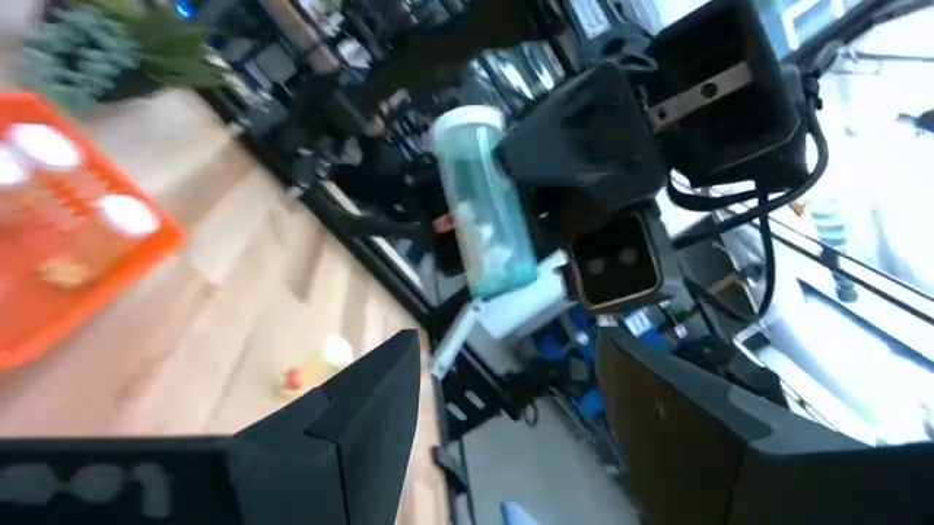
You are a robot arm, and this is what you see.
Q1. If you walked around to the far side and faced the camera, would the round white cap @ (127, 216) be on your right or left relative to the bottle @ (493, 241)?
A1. right

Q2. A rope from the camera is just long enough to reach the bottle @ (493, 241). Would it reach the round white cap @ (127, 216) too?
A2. no

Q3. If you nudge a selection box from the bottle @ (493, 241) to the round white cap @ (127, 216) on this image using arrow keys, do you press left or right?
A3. left

